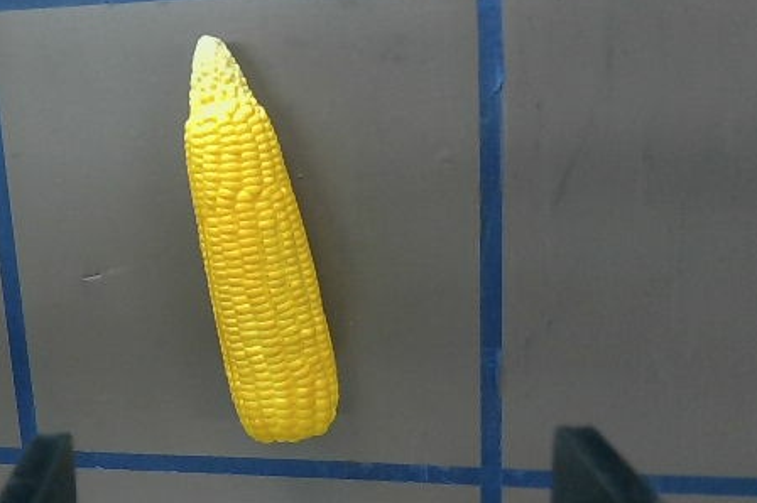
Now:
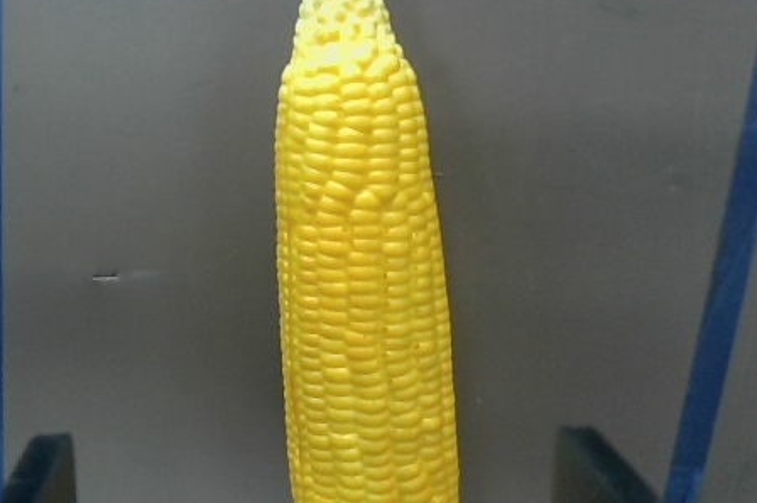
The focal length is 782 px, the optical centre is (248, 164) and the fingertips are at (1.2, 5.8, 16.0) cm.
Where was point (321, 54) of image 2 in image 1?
[205, 111]
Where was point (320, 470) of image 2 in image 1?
[243, 374]
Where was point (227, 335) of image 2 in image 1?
[178, 303]
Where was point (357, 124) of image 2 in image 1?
[231, 150]
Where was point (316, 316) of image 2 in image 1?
[225, 274]
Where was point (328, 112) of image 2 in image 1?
[213, 145]
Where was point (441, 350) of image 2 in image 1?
[308, 286]
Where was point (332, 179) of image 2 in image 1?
[221, 187]
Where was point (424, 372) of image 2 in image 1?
[297, 300]
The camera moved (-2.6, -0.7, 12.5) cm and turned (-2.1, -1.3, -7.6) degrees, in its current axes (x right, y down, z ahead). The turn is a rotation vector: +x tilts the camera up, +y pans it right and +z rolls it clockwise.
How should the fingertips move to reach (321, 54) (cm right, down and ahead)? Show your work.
Same point in image 1: (205, 111)
Lens distortion: small
Corrected for the turn = (205, 111) rotated by (2.1, 1.3, 7.6) degrees = (232, 78)
Parallax in x = 232 − 321 = -89 px
Pixels from centre = 232 − 248 = -16 px
Depth = (focal length × move right − pixels from centre × move ahead) ÷ parallax = (782 × (-2.6) − (-16) × 12.5) ÷ (-89) = (-2033.2 − (-200)) ÷ (-89) = -1833.2 ÷ (-89) = 20.6 cm
Right of the camera = (x − centre x) × depth ÷ focal length = (321 − 248) × 20.6 ÷ 782 = 1.9 cm
Down from the camera = (y − centre y) × depth ÷ focal length = (54 − 164) × 20.6 ÷ 782 = -2.9 cm
From the fingertips = (right, down, depth) − fingertips = (1.9, -2.9, 20.6) − (1.2, 5.8, 16.0) = (0.7, -8.7, 4.6) cm
Between the fingers? no
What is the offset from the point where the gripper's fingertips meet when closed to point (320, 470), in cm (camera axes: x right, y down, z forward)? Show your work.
Same point in image 1: (243, 374)
Lens distortion: small
Corrected for the turn = (243, 374) rotated by (2.1, 1.3, 7.6) degrees = (235, 342)
Parallax in y = 342 − 470 = -128 px
Pixels from centre = 342 − 164 = 178 px
Depth = (focal length × move down − pixels from centre × move ahead) ÷ parallax = (782 × (-0.7) − 178 × 12.5) ÷ (-128) = (-547.4 − 2225) ÷ (-128) = -2772.4 ÷ (-128) = 21.7 cm
Right of the camera = (x − centre x) × depth ÷ focal length = (320 − 248) × 21.7 ÷ 782 = 2.0 cm
Down from the camera = (y − centre y) × depth ÷ focal length = (470 − 164) × 21.7 ÷ 782 = 8.5 cm
From the fingertips = (right, down, depth) − fingertips = (2.0, 8.5, 21.7) − (1.2, 5.8, 16.0) = (0.8, 2.7, 5.7) cm
Between the fingers? no
